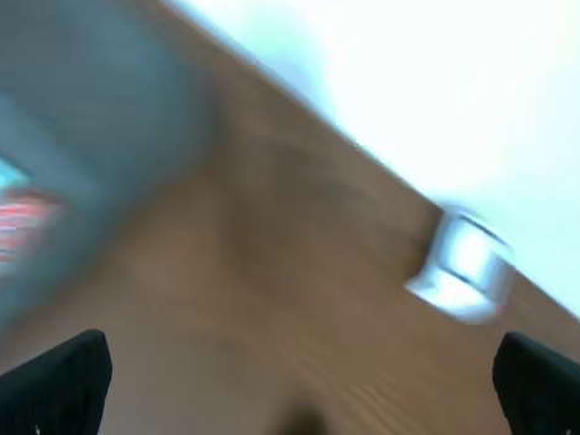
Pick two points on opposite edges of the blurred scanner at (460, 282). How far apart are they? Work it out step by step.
Actual span ≈ 13.7 cm
Opposite edges: (446, 312), (488, 228)
Span in pixels = sqrt((488 - 446)^2 + (312 - 228)^2) = 94 px
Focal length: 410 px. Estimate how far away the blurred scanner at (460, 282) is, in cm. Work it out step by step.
Distance = focal length * actual span / span in pixels = 410 * 13.7 / 94 = 59.8 cm
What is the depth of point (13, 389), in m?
0.07
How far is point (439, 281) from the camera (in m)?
0.55
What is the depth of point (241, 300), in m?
0.50
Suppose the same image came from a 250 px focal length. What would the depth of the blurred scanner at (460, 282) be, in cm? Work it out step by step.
Distance = focal length * actual span / span in pixels = 250 * 13.7 / 94 = 36.4 cm
